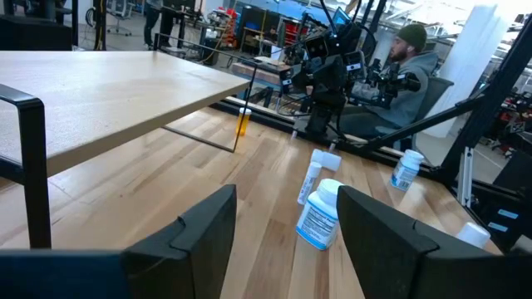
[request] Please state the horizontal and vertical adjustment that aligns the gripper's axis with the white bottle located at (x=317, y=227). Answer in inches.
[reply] Move the gripper 2.1 inches right and 6.2 inches down.
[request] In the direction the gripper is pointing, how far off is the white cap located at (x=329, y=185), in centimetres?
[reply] I'd say 21.2 centimetres.
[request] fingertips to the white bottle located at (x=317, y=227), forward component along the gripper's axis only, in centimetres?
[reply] About 19.9 centimetres along the axis.
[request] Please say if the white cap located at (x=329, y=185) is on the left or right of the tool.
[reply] It's right for the white cap located at (x=329, y=185).
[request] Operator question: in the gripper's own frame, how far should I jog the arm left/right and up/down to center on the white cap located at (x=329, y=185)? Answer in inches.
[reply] The in-plane displacement from the gripper axis to the white cap located at (x=329, y=185) amounts to 2.7 inches right and 4.0 inches down.
